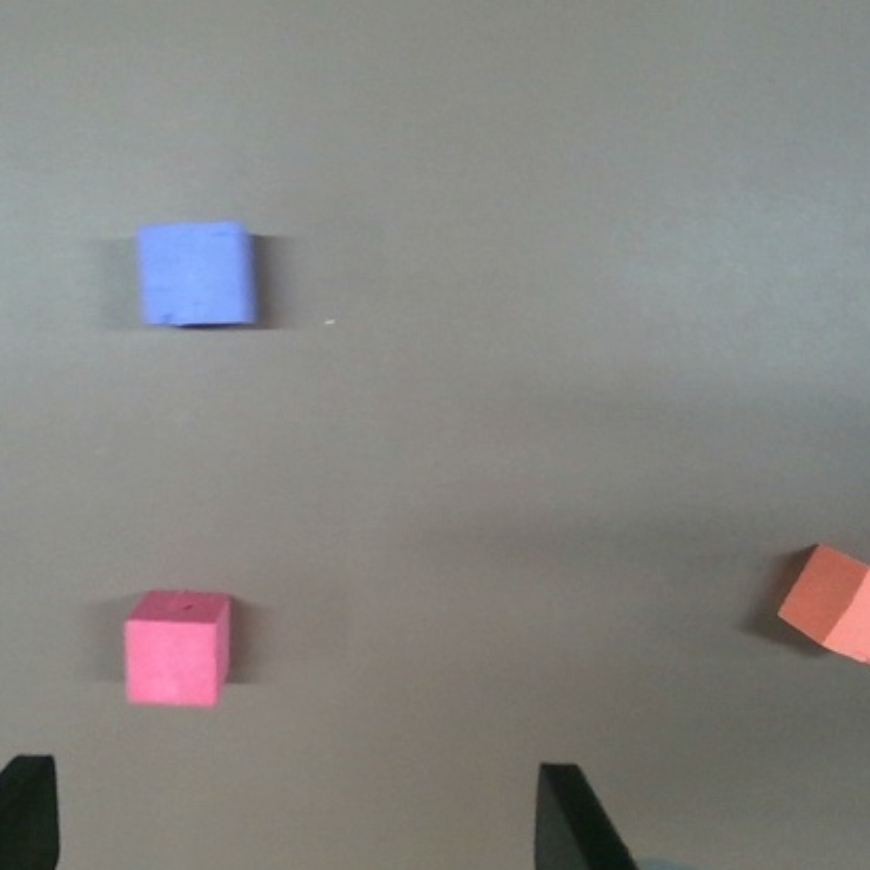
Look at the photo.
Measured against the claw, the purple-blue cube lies left.
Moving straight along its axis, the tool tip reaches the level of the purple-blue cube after 33.9 cm.
